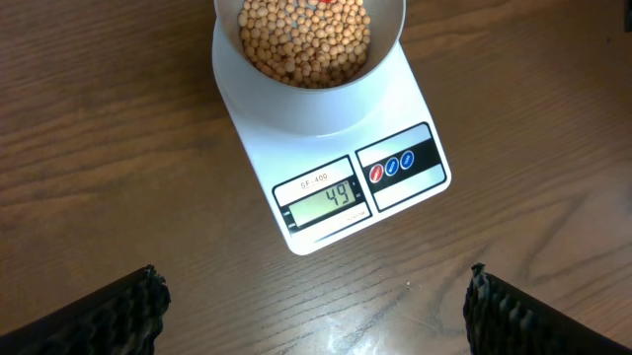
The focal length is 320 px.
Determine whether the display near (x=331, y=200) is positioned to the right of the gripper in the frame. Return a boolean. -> true
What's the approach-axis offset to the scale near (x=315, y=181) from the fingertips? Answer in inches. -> 6.2
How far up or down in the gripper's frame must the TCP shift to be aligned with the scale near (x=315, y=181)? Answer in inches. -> 1.7 down
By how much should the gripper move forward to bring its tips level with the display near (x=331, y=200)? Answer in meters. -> 0.155
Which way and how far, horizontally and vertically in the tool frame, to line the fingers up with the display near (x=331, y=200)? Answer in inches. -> 0.4 to the right, 2.3 down
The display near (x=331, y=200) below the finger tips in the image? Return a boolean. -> false
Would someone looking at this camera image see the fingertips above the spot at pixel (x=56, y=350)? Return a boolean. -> true
